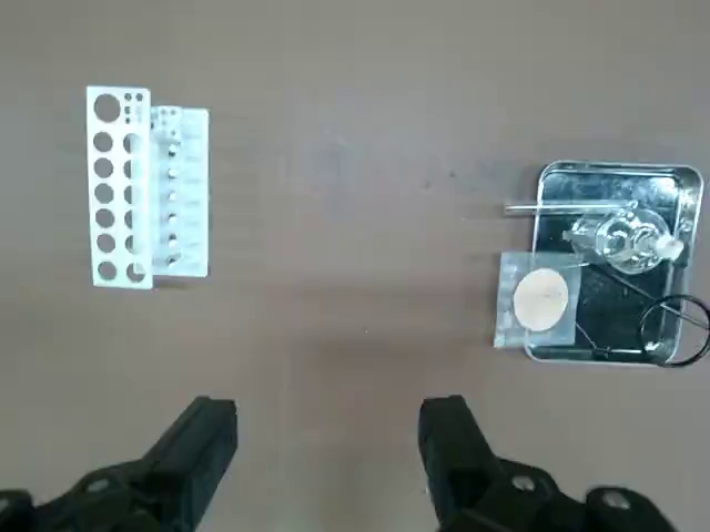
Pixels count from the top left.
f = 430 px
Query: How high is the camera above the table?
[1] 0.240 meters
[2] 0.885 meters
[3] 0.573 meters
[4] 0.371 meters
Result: 3
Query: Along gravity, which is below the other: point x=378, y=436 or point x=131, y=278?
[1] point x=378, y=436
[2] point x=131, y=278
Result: 1
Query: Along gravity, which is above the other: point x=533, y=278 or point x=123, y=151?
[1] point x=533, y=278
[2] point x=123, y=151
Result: 2
